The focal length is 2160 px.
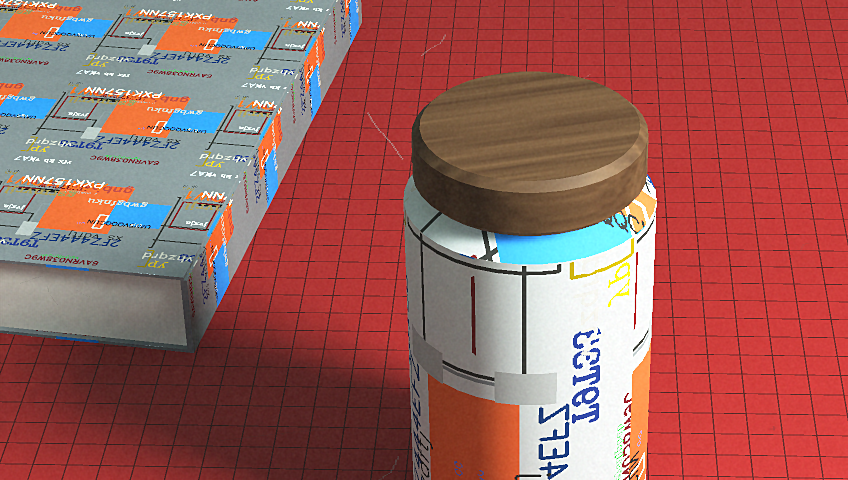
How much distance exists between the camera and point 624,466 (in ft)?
1.80

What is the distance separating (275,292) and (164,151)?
0.06m

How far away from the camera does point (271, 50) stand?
0.75m

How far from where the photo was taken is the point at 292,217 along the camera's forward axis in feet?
2.32

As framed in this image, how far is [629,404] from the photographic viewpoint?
1.768ft

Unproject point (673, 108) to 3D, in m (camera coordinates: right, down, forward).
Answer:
(0.088, -0.046, 0.761)

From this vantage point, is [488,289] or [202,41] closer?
[488,289]

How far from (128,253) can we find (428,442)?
0.446ft

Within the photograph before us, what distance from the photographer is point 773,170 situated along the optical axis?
0.72 meters

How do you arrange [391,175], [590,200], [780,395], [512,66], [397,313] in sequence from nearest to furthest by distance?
[590,200] → [780,395] → [397,313] → [391,175] → [512,66]

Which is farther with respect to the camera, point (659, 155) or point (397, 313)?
point (659, 155)

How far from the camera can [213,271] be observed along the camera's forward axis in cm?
65.6

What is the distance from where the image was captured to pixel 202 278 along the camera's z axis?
645mm

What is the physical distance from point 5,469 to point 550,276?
0.598ft

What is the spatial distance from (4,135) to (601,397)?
0.26 metres

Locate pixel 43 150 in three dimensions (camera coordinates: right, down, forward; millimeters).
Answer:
(-122, -29, 693)

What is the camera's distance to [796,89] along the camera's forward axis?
770 millimetres
